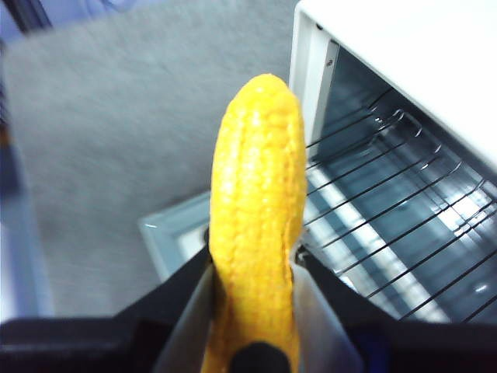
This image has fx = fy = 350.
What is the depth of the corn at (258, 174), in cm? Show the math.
Physical size ~ 8.9 cm
Edge pixels: (251, 342), (263, 75)
Size in pixels = sqrt((263 - 251)**2 + (342 - 75)**2) = 267 px
Distance = focal length * physical size / size in pixels = 350 * 8.9 / 267 = 11.7 cm
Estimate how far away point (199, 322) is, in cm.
9.6
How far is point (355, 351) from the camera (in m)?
0.072
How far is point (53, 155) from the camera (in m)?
0.425
